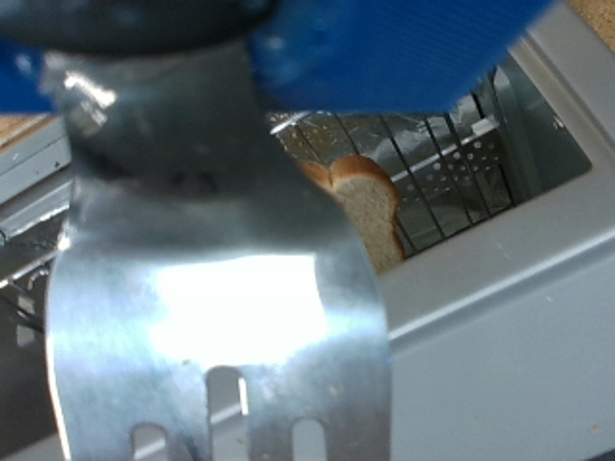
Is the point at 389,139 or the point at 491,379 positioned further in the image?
the point at 389,139

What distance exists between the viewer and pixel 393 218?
0.993ft

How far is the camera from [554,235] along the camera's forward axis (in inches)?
7.71

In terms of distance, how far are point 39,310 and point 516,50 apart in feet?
0.89

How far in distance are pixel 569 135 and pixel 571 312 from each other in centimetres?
6.3

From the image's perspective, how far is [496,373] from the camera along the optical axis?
23.1 centimetres

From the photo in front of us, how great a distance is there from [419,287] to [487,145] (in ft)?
0.56

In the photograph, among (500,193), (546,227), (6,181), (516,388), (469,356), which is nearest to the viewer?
(546,227)

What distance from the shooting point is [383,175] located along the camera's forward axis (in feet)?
0.94

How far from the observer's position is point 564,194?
19.9 cm

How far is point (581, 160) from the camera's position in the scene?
21.1 cm

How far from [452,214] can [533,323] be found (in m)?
0.18

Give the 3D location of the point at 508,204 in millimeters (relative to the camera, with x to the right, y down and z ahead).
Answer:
(126, -15, 387)

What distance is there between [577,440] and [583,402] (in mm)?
44

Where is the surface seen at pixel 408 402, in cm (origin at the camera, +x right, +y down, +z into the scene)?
(3.6, 6.9, 23.3)

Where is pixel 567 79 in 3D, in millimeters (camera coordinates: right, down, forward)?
(89, -53, 211)

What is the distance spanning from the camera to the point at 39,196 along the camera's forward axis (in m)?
0.33

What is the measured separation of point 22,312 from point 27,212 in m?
0.06

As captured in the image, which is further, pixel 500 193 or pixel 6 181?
pixel 500 193

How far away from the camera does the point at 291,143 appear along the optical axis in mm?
345

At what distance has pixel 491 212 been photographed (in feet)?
1.27

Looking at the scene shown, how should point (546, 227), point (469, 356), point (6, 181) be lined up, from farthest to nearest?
point (6, 181) → point (469, 356) → point (546, 227)

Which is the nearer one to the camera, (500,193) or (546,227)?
(546,227)
